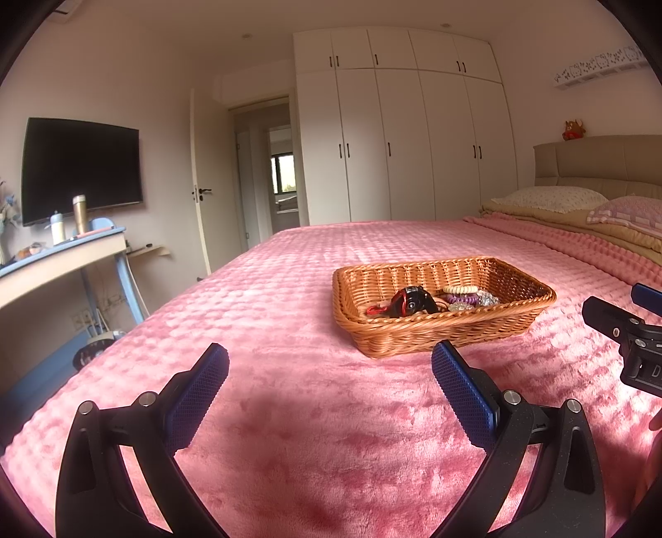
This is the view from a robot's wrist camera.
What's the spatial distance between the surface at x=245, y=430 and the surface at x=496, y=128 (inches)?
approx 108.9 in
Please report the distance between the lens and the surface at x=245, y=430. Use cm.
Somewhere near 17.5 cm.
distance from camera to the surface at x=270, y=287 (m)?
I'd estimate 0.508 m.
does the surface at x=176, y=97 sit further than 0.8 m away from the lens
Yes.
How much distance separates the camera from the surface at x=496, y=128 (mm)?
The camera is 1765 mm from the surface at x=496, y=128.
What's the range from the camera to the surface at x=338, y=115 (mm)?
It's 1876 mm away.
